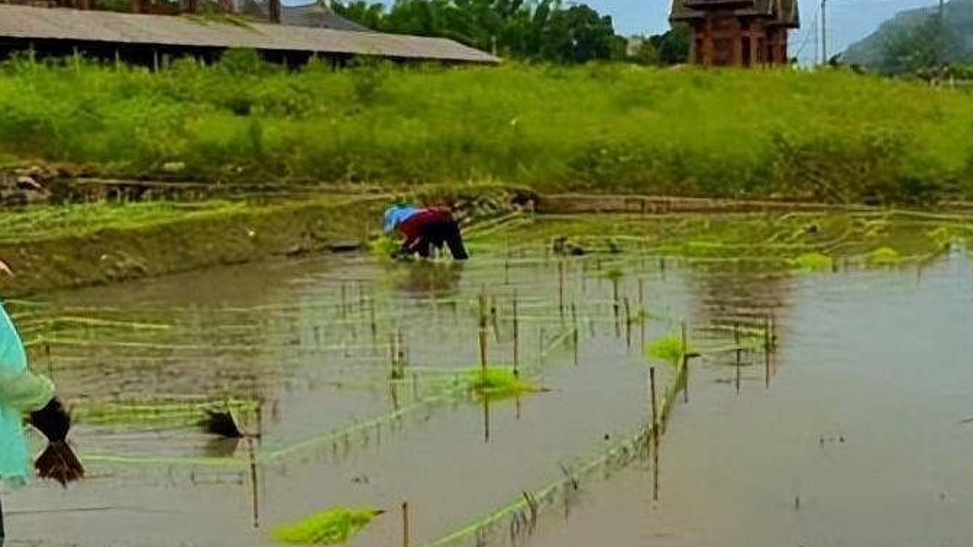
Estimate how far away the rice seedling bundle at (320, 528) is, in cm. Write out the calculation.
Edges: (271, 529), (380, 516)
Physical span ≈ 37.3 cm
Span in the image = √((380 − 271)² + (529 − 516)²) = 110 px
Focal length ≈ 1490 px
Depth = focal length × physical span ÷ span in the image = 1490 × 37.3 ÷ 110 = 505.2 cm
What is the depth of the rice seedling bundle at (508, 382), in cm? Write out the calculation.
Edges: (469, 391), (538, 385)
Physical span ≈ 34.7 cm
Span in the image = √((538 − 469)² + (391 − 385)²) = 69 px
Depth = focal length × physical span ÷ span in the image = 1490 × 34.7 ÷ 69 = 749.3 cm
